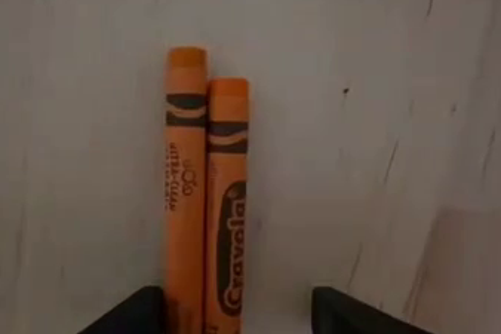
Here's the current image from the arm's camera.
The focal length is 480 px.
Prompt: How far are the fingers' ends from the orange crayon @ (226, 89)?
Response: Approximately 4.9 centimeters.

